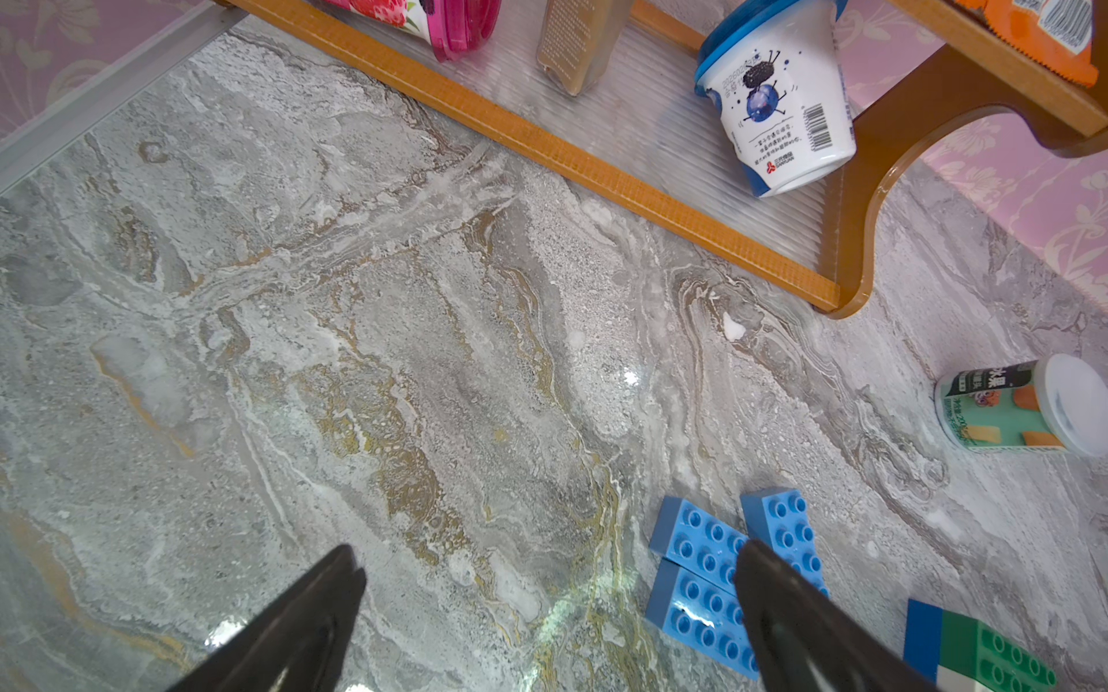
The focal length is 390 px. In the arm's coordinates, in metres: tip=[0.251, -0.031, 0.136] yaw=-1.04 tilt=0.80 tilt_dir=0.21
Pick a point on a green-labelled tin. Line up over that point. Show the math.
Green-labelled tin: at (991, 411)
Spot straight below the gripper: (477, 505)
Gap right in the image ≈ 0.383 m
Gap up in the image ≈ 0.056 m
Image right, in the arm's axes = (cos(yaw), sin(yaw)) = (cos(-1.04), sin(-1.04)) = (0.506, -0.862)
Image up, in the arm's axes = (-sin(yaw), cos(yaw)) = (0.862, 0.506)
Move = gap right * image right + gap up * image up = 0.383 * (0.506, -0.862) + 0.056 * (0.862, 0.506) = (0.242, -0.302) m
Goal = tip + move = (0.251, -0.031) + (0.242, -0.302) = (0.493, -0.333) m
Length of the move = sqrt(0.242^2 + (-0.302)^2) = 0.387 m
Lined up before the move (within 0.02 m)? 0.387 >= 0.02, so no
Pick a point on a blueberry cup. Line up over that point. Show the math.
Blueberry cup: at (773, 114)
Spot straight below the gripper: (477, 505)
Gap right in the image ≈ 0.180 m
Gap up in the image ≈ 0.236 m
Image right, in the arm's axes = (cos(yaw), sin(yaw)) = (cos(-1.04), sin(-1.04)) = (0.506, -0.862)
Image up, in the arm's axes = (-sin(yaw), cos(yaw)) = (0.862, 0.506)
Move = gap right * image right + gap up * image up = 0.180 * (0.506, -0.862) + 0.236 * (0.862, 0.506) = (0.295, -0.036) m
Goal = tip + move = (0.251, -0.031) + (0.295, -0.036) = (0.546, -0.067) m
Length of the move = sqrt(0.295^2 + (-0.036)^2) = 0.297 m
Lined up before the move (within 0.02 m)? 0.297 >= 0.02, so no
